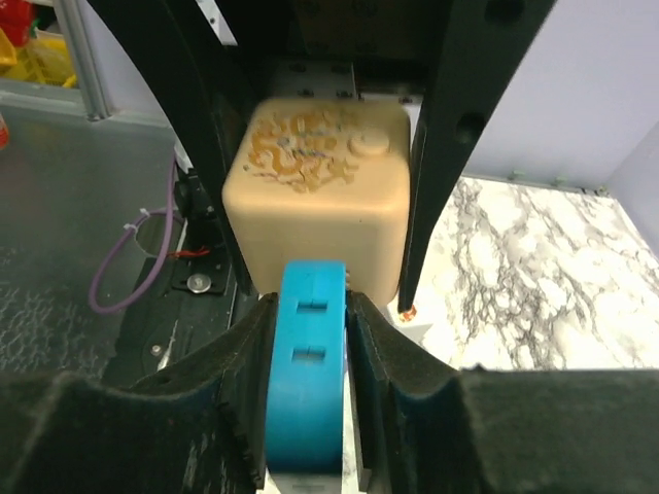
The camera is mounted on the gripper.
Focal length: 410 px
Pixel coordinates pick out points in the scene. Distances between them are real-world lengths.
The distance from the spot at column 44, row 189 to the spot at column 367, row 162 is 0.649 m.
The scene depth at the spot at column 297, row 189 is 0.120 m.
The camera is separated from the spot at column 367, row 162 by 0.122 m.
The depth of the spot at column 39, row 341 is 0.452 m.
